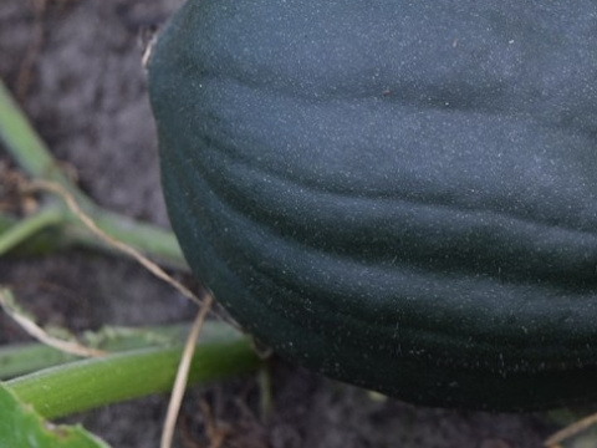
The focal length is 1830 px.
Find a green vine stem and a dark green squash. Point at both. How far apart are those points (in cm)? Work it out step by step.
Green vine stem: pixel (131, 375), depth ≈ 42.5 cm
Dark green squash: pixel (498, 133), depth ≈ 37.4 cm
Gap in the image plane ≈ 10.2 cm
Depth gap = 42.5 - 37.4 = 5.1 cm
Distance = sqrt(gap in the image plane^2 + depth gap^2) = sqrt(10.2^2 + 5.1^2) = 11.4 cm
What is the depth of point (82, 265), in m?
0.512
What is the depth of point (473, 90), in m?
0.374
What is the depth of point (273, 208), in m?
0.382
